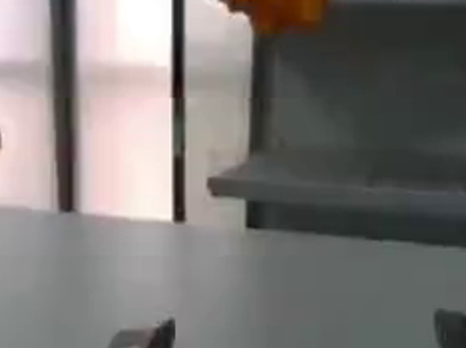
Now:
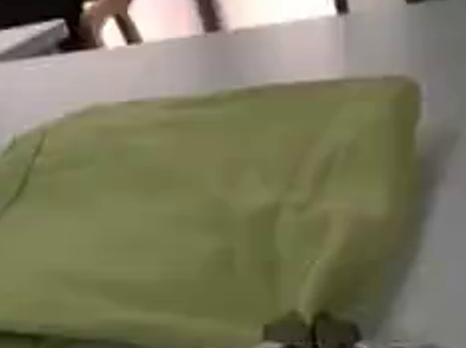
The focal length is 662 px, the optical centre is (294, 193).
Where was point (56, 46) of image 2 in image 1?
out of view
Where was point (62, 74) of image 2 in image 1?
out of view
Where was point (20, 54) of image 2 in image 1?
out of view
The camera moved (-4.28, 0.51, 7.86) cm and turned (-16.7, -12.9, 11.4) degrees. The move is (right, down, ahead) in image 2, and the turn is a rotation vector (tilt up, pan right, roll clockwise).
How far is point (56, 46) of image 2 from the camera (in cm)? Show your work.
Same point in image 1: out of view, so can't triangulate
Estimated depth ~ 100.5 cm
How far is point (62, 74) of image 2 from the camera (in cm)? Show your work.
Same point in image 1: out of view, so can't triangulate
Estimated depth ~ 68.4 cm
